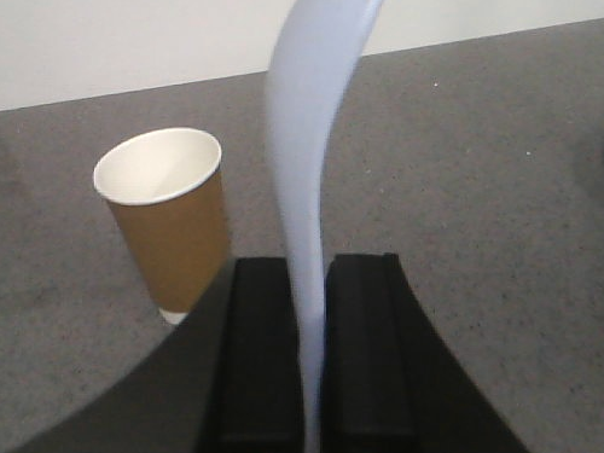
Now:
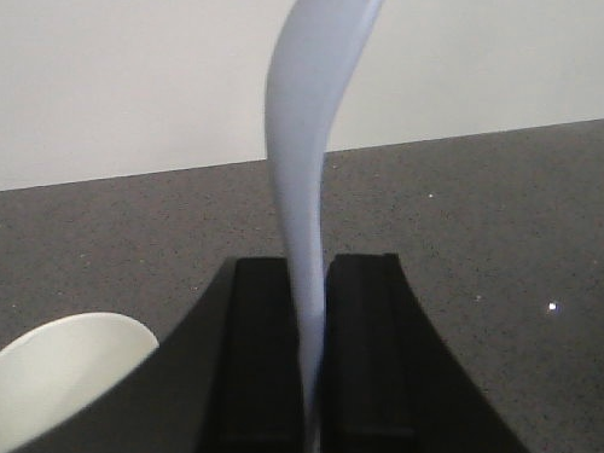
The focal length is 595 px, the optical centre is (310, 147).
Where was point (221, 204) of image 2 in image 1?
[259, 99]
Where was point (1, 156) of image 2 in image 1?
[80, 67]
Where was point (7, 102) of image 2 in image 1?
[83, 20]
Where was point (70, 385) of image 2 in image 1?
[157, 181]
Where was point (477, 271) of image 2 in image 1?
[469, 133]
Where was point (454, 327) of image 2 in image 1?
[446, 170]
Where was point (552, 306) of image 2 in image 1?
[527, 153]
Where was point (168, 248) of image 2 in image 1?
[218, 129]
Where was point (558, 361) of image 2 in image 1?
[526, 187]
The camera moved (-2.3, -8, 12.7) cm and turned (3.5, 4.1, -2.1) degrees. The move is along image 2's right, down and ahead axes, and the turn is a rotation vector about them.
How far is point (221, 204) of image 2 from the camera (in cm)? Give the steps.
In image 1: (259, 99)
Lens distortion: small
Without the rotation = (259, 99) rotated by (-3.5, -4.1, 2.1) degrees = (217, 133)
Disparity in y = 133 - 204 = -71 px
Pixels from centre = 133 - 147 = -14 px
Depth = (focal length * move down - pixels from centre * move ahead) / disparity = (595 * (-8) - (-14) * 12.7) / (-71) = (-4760 - (-177.8)) / (-71) = -4582.2 / (-71) = 64.5 cm
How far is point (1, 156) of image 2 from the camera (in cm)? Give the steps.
In image 1: (80, 67)
Lens distortion: small
Without the rotation = (80, 67) rotated by (-3.5, -4.1, 2.1) degrees = (34, 93)
Disparity in y = 93 - 156 = -63 px
Pixels from centre = 93 - 147 = -54 px
Depth = (focal length * move down - pixels from centre * move ahead) / disparity = (595 * (-8) - (-54) * 12.7) / (-63) = (-4760 - (-685.8)) / (-63) = -4074.2 / (-63) = 64.7 cm
